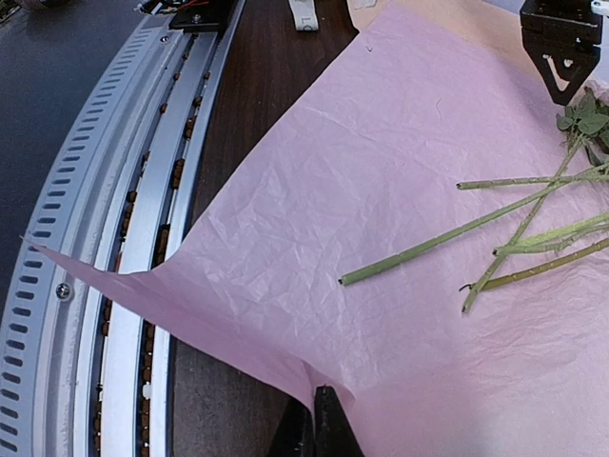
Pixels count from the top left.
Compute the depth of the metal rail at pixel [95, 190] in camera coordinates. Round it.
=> 8 in
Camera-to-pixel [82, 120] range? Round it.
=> 9 in
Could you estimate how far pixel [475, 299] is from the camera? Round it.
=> 7 in
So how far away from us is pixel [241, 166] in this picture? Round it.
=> 8 in
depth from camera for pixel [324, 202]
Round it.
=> 8 in
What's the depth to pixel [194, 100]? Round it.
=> 10 in
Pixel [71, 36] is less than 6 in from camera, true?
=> no
